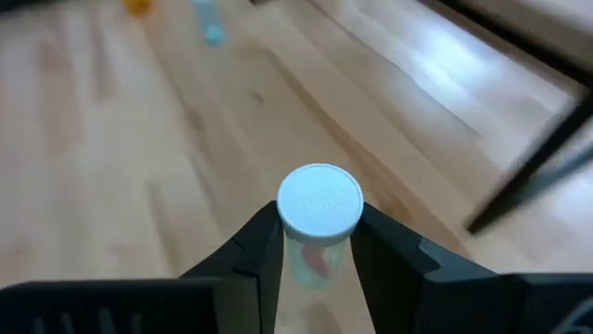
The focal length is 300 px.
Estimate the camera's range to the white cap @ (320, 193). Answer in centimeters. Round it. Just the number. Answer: 9
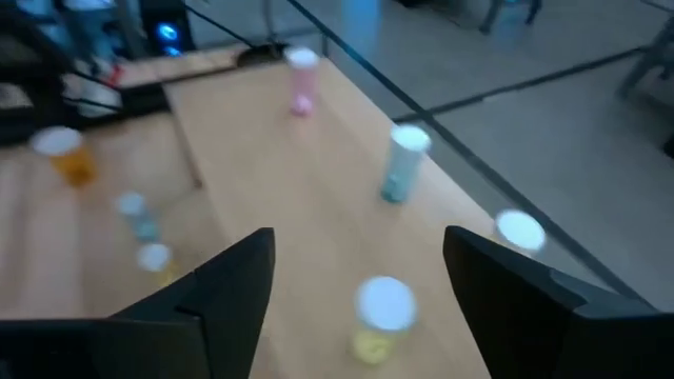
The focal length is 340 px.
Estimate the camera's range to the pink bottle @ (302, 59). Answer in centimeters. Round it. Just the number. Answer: 31
